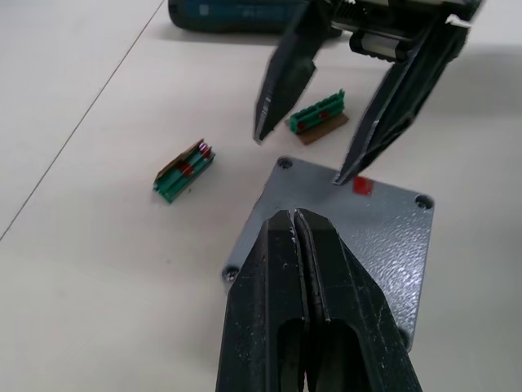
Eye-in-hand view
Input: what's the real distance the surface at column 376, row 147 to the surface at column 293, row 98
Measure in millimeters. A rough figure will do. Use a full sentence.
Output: In the real scene, the surface at column 376, row 147 and the surface at column 293, row 98 are separated by 57 mm, point to point.
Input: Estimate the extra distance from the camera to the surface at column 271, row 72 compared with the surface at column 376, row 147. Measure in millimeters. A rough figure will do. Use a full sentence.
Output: The depth gap between the surface at column 376, row 147 and the farther surface at column 271, row 72 is 27 mm.
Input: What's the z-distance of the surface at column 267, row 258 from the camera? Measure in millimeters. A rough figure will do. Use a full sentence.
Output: Seen from the camera, the surface at column 267, row 258 lies at a depth of 67 mm.
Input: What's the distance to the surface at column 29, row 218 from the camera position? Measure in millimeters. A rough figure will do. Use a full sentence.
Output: Seen from the camera, the surface at column 29, row 218 lies at a depth of 220 mm.
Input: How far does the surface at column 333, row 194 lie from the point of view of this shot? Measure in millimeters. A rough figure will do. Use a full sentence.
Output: The distance between the lens and the surface at column 333, row 194 is 146 mm.
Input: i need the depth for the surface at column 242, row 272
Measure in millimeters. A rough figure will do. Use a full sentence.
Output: From the viewpoint of this photo, the surface at column 242, row 272 is 70 mm away.
